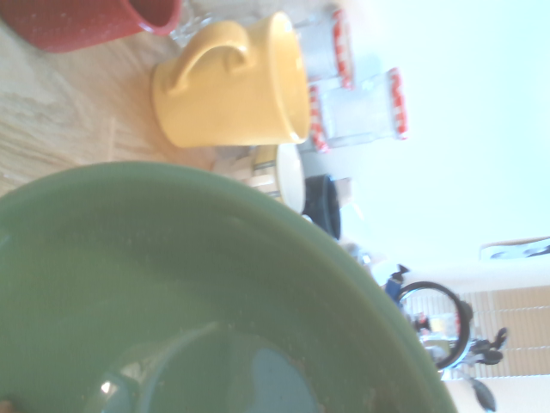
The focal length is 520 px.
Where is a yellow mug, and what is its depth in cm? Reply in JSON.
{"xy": [233, 83], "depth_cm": 38.9}
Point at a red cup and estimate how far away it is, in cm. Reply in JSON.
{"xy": [94, 21], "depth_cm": 28.4}
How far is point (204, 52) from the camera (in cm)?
38.3
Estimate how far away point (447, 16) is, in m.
0.633
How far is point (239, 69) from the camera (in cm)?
38.2
